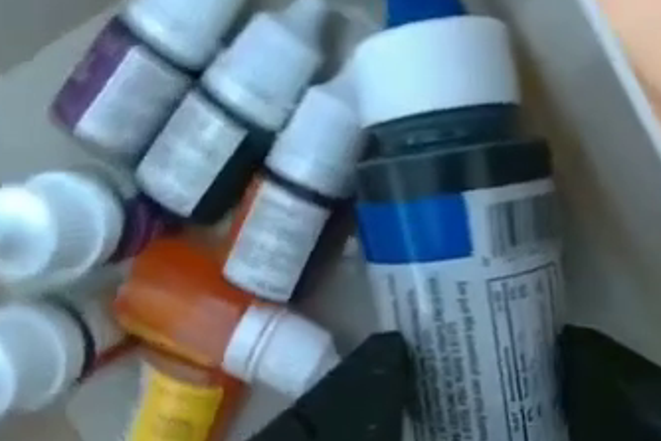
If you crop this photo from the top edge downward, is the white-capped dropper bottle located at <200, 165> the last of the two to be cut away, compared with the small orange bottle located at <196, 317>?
no

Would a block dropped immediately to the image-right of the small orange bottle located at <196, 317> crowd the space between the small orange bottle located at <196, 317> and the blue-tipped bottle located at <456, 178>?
yes

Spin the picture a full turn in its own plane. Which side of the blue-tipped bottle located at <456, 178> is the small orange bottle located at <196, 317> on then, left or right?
left

